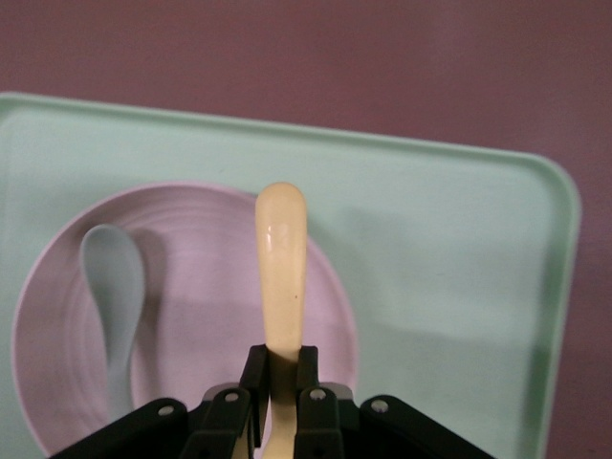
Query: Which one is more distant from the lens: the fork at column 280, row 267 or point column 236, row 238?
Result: Of the fork at column 280, row 267 and point column 236, row 238, the more distant from the viewpoint is point column 236, row 238.
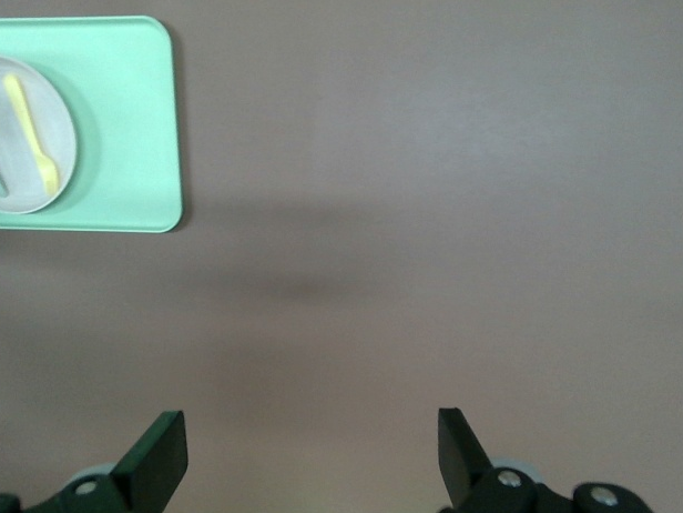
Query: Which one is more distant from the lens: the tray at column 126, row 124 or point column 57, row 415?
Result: Of the tray at column 126, row 124 and point column 57, row 415, the more distant from the viewpoint is point column 57, row 415.
